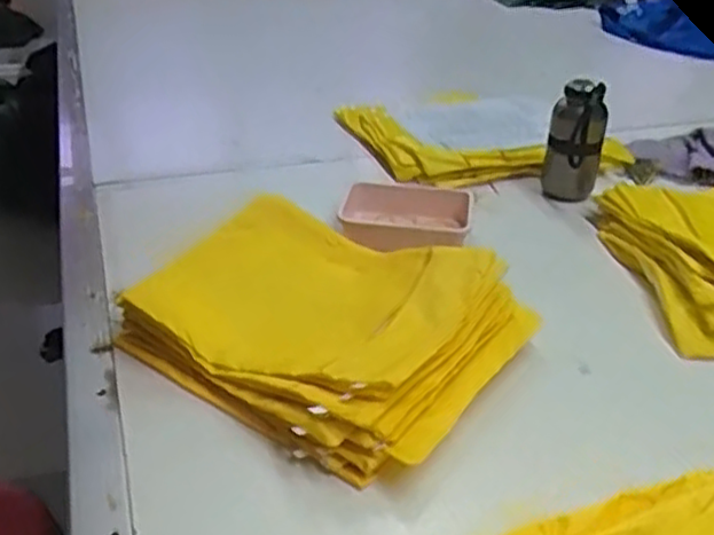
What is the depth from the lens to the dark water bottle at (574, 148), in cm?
114.1
